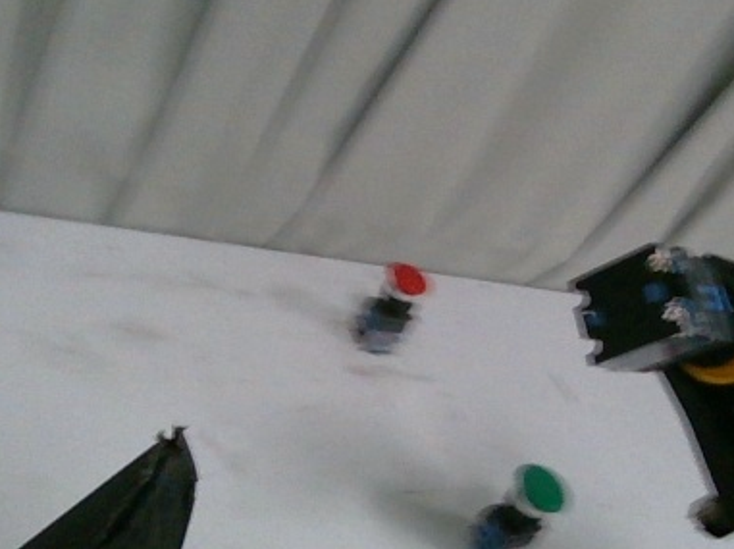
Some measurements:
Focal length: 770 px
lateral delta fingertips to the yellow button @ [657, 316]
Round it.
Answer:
Right: 7 centimetres
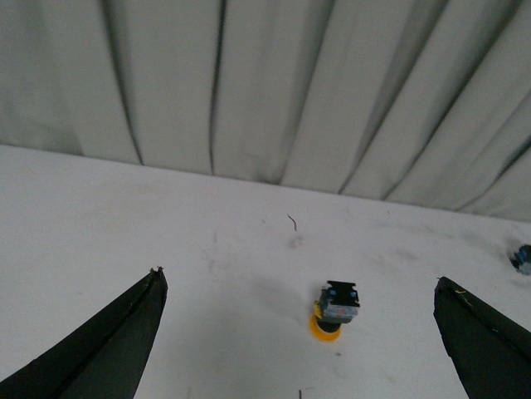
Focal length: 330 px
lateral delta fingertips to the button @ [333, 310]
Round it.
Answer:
Right: 6 centimetres
